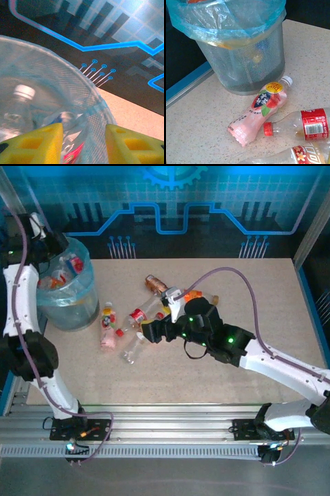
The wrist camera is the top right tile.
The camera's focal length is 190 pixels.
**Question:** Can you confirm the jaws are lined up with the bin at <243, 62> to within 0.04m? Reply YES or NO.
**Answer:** NO

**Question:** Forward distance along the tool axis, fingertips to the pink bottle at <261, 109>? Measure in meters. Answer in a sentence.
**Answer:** The remaining forward travel before the fingers are even with the pink bottle at <261, 109> is 0.286m.

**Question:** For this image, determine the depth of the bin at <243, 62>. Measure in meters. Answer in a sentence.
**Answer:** Along the camera's viewing axis, the bin at <243, 62> is 0.441m out.

